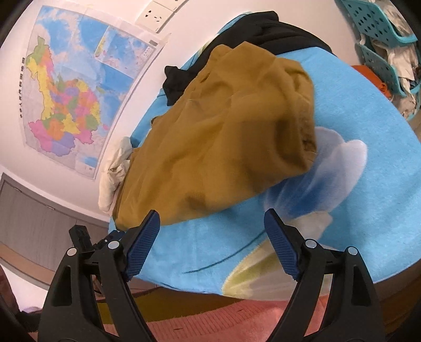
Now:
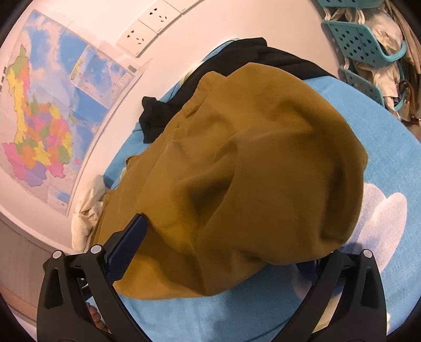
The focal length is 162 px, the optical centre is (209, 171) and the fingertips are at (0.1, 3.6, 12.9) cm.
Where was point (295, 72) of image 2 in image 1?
[285, 45]
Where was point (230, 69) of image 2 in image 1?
[236, 43]
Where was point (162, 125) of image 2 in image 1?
[182, 89]
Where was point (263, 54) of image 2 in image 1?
[267, 28]
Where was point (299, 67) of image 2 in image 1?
[290, 40]
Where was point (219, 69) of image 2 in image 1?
[228, 42]
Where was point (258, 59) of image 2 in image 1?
[261, 33]
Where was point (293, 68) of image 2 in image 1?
[285, 41]
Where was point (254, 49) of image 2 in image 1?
[259, 24]
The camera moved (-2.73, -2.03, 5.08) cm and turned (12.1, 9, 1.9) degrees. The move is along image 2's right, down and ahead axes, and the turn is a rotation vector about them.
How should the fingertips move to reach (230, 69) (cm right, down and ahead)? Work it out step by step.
Same point in image 1: (236, 43)
Lens distortion: too large to triangulate
Depth by eye ≈ 20.8 cm
Right of the camera ≈ 3.1 cm
Down from the camera ≈ -15.3 cm
Offset = (right, down, depth) - fingertips = (3.1, -15.3, 20.8) - (0.1, 3.6, 12.9) = (3.0, -18.9, 7.9) cm
Between the fingers? no
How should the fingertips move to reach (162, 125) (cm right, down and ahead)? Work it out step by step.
Same point in image 1: (182, 89)
Lens distortion: too large to triangulate
Depth by eye ≈ 33.1 cm
Right of the camera ≈ -10.3 cm
Down from the camera ≈ -10.0 cm
Offset = (right, down, depth) - fingertips = (-10.3, -10.0, 33.1) - (0.1, 3.6, 12.9) = (-10.4, -13.6, 20.2) cm
Between the fingers? no
